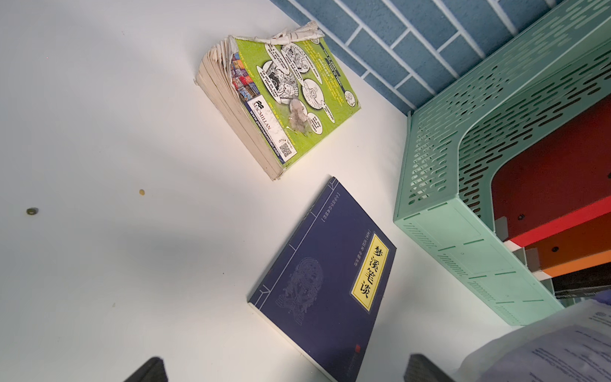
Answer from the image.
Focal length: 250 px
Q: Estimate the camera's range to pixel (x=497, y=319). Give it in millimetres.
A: roughly 447 mm
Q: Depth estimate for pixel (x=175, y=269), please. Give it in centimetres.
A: roughly 18.8 cm
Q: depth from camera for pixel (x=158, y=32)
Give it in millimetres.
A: roughly 265 mm
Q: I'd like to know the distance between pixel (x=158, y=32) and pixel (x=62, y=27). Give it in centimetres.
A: roughly 7.9 cm
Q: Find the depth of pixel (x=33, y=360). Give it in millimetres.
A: roughly 126 mm
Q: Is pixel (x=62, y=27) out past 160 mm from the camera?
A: yes
